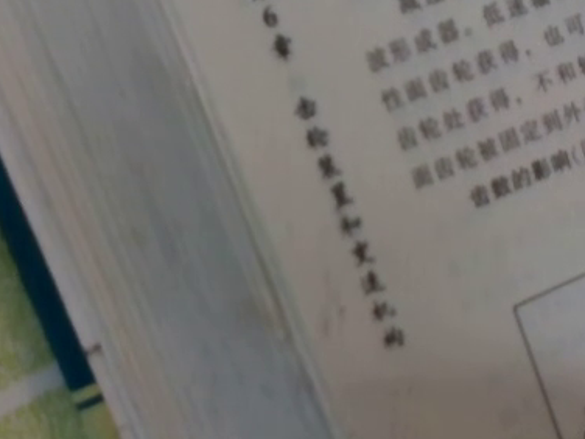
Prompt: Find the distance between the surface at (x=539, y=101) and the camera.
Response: 12.7 centimeters

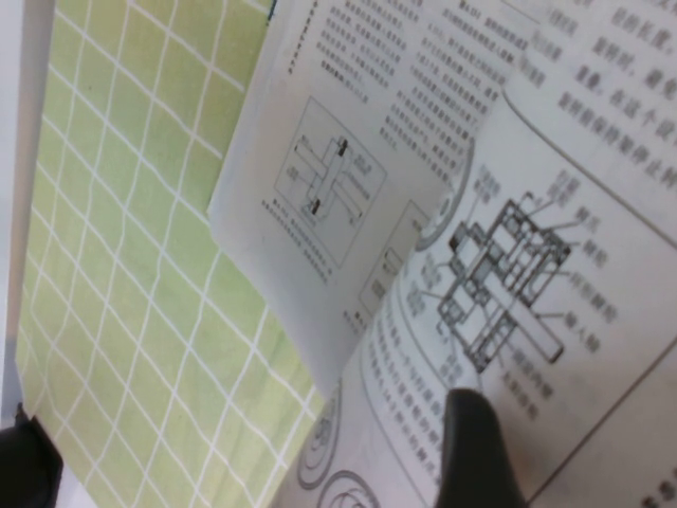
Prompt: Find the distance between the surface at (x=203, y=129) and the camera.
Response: 32.9 centimeters

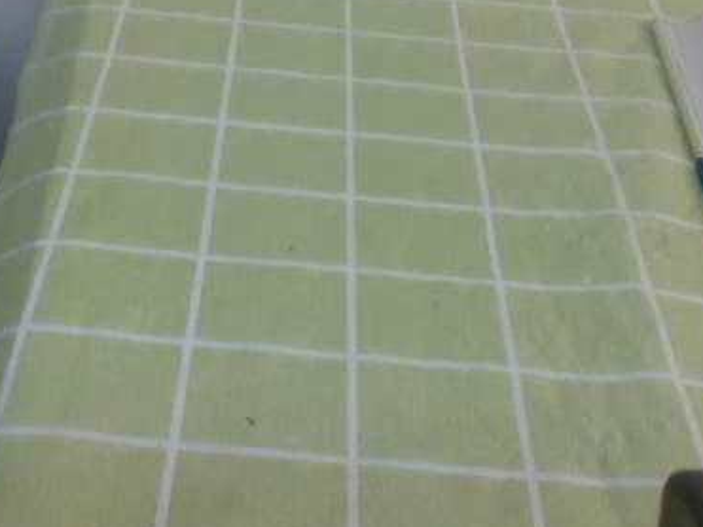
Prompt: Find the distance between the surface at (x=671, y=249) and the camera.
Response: 41.0 centimeters

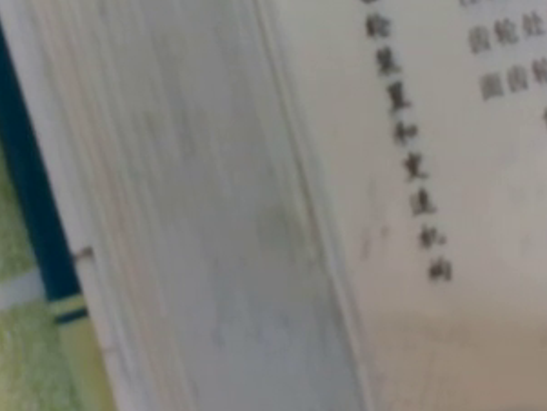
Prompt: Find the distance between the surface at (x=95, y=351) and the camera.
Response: 12.1 centimeters

